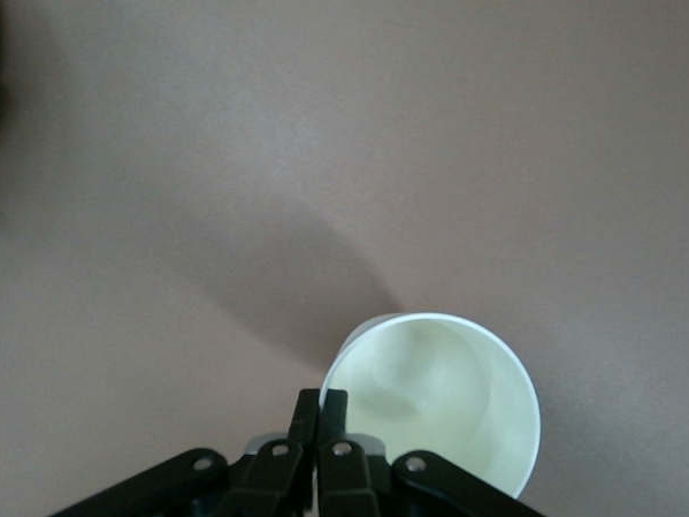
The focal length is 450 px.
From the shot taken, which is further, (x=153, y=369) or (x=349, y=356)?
(x=153, y=369)

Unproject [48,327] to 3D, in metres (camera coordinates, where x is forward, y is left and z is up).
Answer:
(0.268, 0.178, -0.042)

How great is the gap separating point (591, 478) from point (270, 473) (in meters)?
0.230

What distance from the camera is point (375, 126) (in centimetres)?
25.2

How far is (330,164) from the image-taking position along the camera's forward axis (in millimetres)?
254

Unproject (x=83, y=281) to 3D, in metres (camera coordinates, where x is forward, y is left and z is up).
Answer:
(0.266, 0.156, -0.014)

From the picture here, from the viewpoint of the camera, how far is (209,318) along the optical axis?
262mm

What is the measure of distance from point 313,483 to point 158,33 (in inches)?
9.95

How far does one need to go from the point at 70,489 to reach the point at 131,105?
0.771 feet

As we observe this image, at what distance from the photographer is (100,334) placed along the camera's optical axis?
26.6 cm

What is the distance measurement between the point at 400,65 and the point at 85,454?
29.7cm

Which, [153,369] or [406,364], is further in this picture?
[153,369]

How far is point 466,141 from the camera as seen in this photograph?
249mm

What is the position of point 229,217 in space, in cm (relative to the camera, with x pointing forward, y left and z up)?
(25.9, 6.6, 2.4)

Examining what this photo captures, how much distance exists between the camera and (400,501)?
107 millimetres

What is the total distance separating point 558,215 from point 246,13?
0.210 m

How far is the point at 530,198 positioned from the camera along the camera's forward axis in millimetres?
248

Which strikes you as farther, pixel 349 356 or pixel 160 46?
pixel 160 46

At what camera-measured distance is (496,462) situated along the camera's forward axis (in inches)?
6.78

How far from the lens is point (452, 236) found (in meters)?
0.252

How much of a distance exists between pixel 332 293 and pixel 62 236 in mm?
165
